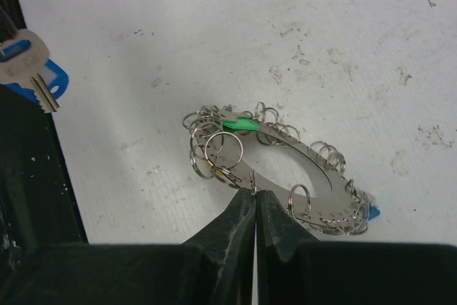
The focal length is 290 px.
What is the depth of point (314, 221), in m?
0.261
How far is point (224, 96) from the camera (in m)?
0.293
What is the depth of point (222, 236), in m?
0.084
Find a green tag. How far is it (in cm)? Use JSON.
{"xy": [245, 123], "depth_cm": 27.6}
